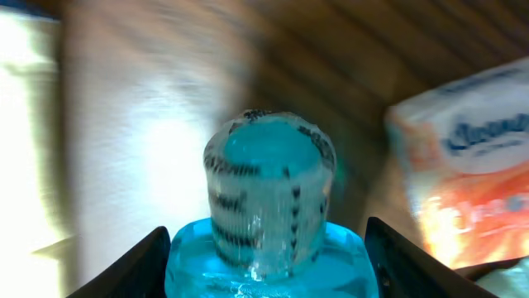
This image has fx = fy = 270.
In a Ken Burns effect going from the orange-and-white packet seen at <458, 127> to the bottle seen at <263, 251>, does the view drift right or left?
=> left
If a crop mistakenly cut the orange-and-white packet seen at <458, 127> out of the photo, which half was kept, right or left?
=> left
